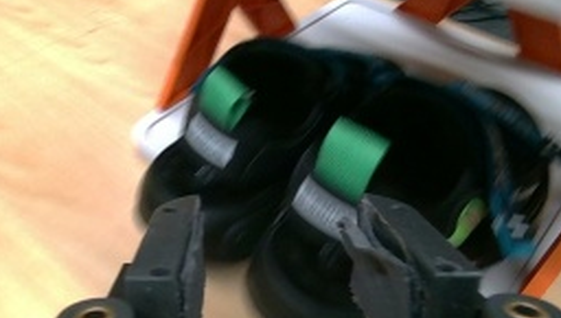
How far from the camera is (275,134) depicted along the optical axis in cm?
22.3

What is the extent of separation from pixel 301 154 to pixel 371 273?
13.7 cm

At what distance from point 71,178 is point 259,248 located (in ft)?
0.481

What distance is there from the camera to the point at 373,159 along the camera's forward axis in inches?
7.33

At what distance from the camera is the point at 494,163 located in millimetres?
199

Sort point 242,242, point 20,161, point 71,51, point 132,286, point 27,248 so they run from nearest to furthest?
point 132,286
point 242,242
point 27,248
point 20,161
point 71,51

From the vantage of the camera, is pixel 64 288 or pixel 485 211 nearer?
pixel 485 211

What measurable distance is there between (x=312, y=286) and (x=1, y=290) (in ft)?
0.528

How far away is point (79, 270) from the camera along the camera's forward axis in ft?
0.787

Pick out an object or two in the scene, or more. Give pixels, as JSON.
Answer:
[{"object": "shoes", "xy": [391, 156]}]

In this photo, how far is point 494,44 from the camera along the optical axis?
0.395 m

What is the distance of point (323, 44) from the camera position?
384mm

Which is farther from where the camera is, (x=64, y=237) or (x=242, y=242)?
(x=64, y=237)

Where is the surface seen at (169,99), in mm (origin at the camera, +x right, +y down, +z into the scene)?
(-74, -39, 317)

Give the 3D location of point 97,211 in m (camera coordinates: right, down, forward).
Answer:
(-0.107, 0.031, 0.268)

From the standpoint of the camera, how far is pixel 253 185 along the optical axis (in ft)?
0.731

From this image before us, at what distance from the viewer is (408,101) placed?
20.9cm

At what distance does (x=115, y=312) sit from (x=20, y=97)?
0.329 m
